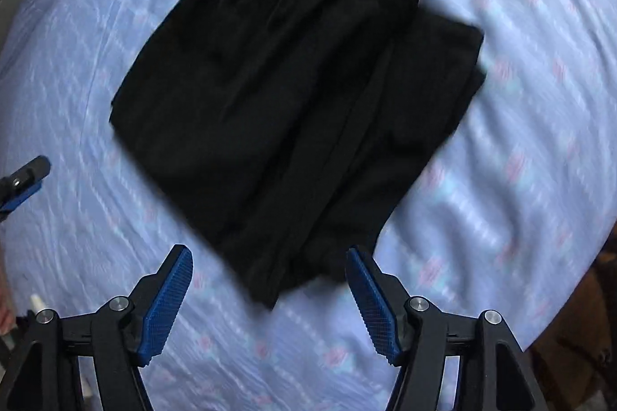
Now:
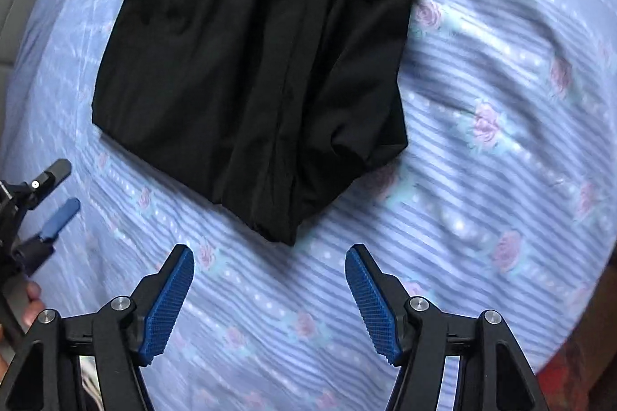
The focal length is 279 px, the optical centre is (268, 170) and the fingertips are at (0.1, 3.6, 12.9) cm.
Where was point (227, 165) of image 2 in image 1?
[237, 234]
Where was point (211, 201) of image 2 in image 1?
[214, 247]
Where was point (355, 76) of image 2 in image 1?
[358, 217]
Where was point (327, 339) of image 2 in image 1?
[275, 362]
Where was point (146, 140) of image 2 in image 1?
[166, 178]
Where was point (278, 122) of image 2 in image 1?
[290, 227]
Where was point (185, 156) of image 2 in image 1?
[201, 208]
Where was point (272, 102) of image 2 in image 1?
[288, 208]
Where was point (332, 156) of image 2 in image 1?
[314, 267]
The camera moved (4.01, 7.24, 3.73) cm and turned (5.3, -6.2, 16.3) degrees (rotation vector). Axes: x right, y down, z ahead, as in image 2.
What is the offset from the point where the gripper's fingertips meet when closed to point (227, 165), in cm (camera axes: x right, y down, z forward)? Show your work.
In image 1: (237, 234)
Lens distortion: small
Without the rotation = (237, 234) rotated by (-5.3, 6.2, -16.3) degrees = (290, 263)
Shift in y = 263 - 165 = 98 px
Pixels from centre = 263 - 170 = 93 px
Depth = (focal length · move down - pixels from centre · move ahead) / shift = (279 · 7.24 - 93 · 3.73) / 98 = (2019.96 - 346.89) / 98 = 1673.07 / 98 = 17.1 cm
Right of the camera = (x - centre x) · depth / focal length = (227 - 268) · 17.1 / 279 = -2.5 cm
Down from the camera = (y - centre y) · depth / focal length = (165 - 170) · 17.1 / 279 = -0.3 cm
From the fingertips = (right, down, depth) - fingertips = (-2.5, -0.3, 17.1) - (0.1, 3.6, 12.9) = (-2.6, -3.9, 4.2) cm
Would closing now pinch that exact spot? no
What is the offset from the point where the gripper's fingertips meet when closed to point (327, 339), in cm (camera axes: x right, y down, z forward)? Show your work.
In image 1: (275, 362)
Lens distortion: too large to triangulate
Estimated depth ≈ 14.7 cm
Right of the camera ≈ 3.7 cm
Down from the camera ≈ 10.6 cm
From the fingertips = (right, down, depth) - fingertips = (3.7, 10.6, 14.7) - (0.1, 3.6, 12.9) = (3.6, 7.0, 1.8) cm
Would closing now pinch that exact spot? no
